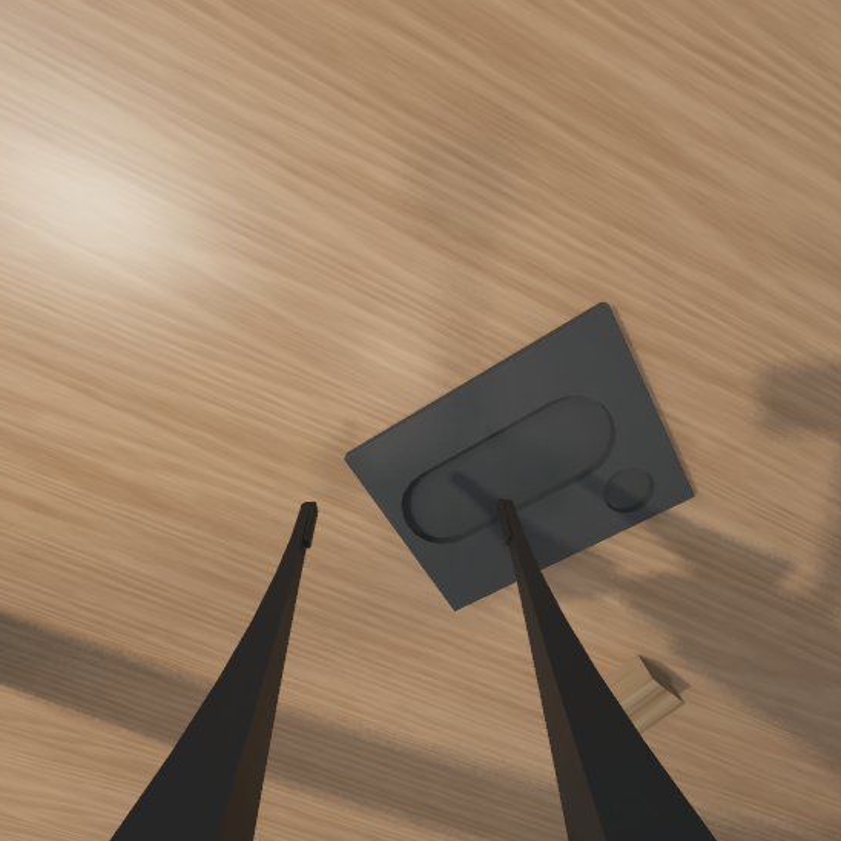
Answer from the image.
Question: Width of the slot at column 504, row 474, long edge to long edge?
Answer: 4.7 centimeters

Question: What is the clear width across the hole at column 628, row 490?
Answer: 2.7 centimeters

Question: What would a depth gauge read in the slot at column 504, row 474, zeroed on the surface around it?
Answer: 0.6 centimeters

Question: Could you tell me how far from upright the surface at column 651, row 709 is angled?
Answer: 90°

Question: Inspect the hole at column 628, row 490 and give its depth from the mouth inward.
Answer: 0.5 centimeters

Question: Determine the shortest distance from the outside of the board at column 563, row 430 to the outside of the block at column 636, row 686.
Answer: 9.9 centimeters

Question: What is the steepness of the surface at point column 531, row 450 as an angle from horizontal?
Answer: 0°

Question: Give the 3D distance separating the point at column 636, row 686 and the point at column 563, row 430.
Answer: 17.5 centimeters

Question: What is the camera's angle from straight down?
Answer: 17°

